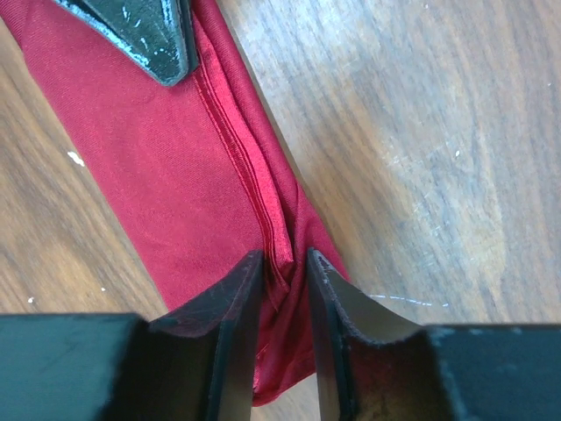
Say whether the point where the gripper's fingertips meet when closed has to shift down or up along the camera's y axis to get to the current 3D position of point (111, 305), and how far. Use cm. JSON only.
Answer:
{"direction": "down", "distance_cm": 2.9}

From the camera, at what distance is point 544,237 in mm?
138

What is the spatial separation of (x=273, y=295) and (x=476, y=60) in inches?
4.66

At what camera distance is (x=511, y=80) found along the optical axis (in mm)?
125

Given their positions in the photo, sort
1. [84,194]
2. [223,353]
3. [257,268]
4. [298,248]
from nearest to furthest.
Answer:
[223,353] → [257,268] → [298,248] → [84,194]

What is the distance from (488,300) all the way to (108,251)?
0.588ft

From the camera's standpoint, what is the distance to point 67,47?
0.142 m

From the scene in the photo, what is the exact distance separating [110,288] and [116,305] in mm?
10

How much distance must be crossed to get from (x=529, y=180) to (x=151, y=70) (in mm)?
150

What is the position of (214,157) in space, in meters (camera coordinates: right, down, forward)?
(-0.030, -0.024, 0.143)

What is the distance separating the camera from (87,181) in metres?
0.162

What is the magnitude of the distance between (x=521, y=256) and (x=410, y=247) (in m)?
0.045

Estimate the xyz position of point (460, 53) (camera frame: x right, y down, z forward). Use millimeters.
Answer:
(64, -60, 125)

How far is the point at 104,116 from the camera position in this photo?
147 mm

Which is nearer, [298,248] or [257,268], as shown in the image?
[257,268]

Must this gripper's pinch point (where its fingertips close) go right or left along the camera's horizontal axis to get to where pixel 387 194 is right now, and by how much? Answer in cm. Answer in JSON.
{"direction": "right", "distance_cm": 4.3}

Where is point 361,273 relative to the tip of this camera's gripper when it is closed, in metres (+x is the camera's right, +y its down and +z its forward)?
(0.034, 0.008, 0.004)

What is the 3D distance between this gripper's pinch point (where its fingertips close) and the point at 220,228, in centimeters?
3.0

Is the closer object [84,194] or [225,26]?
[225,26]

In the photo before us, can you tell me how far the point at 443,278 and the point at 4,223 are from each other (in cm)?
21.7

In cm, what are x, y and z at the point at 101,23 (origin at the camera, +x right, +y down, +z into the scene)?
(-6.2, -6.4, 11.4)

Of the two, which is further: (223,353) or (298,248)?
(298,248)

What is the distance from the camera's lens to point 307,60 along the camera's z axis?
0.440 ft

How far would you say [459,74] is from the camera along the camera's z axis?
0.127m

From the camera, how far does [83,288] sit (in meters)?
0.179

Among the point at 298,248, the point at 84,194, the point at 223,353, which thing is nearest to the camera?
the point at 223,353

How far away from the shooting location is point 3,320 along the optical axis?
34 mm
